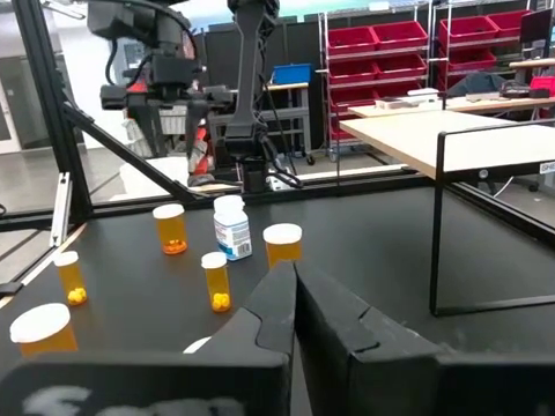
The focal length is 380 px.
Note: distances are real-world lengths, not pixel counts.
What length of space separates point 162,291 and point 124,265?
4.55 inches

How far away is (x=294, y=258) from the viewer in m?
0.439

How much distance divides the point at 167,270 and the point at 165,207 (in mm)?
109

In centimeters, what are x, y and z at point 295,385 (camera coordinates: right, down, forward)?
(1.4, 14.8, 31.0)

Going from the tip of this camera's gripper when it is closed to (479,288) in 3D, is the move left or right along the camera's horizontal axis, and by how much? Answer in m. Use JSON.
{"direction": "right", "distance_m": 0.219}

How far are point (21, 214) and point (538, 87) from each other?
10.216 ft

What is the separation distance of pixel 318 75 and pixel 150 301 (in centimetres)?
438.2

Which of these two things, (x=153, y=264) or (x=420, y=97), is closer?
(x=153, y=264)

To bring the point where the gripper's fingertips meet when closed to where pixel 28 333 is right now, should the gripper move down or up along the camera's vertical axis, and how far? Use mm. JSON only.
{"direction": "down", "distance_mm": 85}

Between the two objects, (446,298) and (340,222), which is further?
(340,222)

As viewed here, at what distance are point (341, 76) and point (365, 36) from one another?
519 mm

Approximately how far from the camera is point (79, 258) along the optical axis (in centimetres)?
57.8

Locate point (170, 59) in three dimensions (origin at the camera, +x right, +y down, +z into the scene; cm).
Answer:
(-14.6, -20.1, 49.7)

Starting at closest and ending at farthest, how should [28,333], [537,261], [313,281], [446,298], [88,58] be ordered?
[313,281]
[28,333]
[446,298]
[537,261]
[88,58]

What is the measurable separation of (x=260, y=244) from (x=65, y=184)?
413 mm

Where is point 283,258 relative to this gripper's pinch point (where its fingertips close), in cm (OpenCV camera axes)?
(0.3, 4.0, 32.7)

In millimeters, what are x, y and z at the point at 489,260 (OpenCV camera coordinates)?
(263, 66, 479)

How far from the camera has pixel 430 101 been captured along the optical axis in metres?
2.767

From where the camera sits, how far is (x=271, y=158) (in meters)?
0.746

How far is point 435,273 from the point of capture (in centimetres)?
36.6

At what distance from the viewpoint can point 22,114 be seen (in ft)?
14.292

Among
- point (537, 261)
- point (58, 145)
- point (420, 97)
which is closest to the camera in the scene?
point (537, 261)

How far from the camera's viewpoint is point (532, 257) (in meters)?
0.477

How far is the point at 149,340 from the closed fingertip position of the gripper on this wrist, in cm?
32.2

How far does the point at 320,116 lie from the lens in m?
4.593

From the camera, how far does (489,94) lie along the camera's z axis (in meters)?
2.904

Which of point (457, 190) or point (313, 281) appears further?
point (457, 190)
